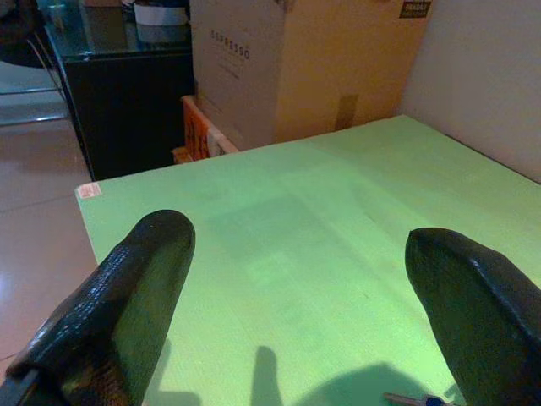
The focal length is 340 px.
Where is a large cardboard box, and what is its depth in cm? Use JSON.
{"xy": [288, 69], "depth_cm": 50.6}
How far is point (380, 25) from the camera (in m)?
0.551
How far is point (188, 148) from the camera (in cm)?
89.2
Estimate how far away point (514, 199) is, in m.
0.493
